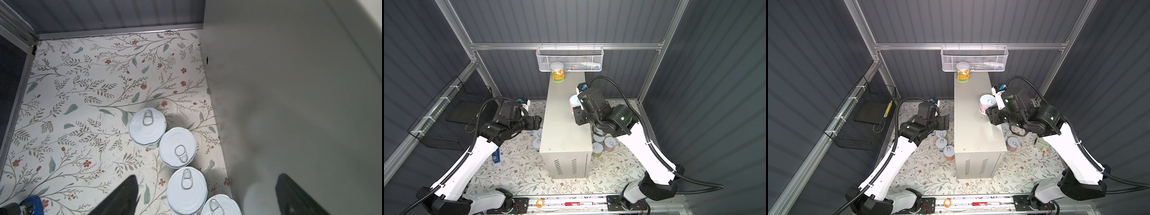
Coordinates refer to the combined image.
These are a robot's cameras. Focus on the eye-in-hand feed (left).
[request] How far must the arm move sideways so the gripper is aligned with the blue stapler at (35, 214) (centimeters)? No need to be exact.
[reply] That's 32 centimeters left.
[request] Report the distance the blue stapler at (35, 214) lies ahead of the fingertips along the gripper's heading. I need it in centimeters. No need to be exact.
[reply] 11 centimeters or so.
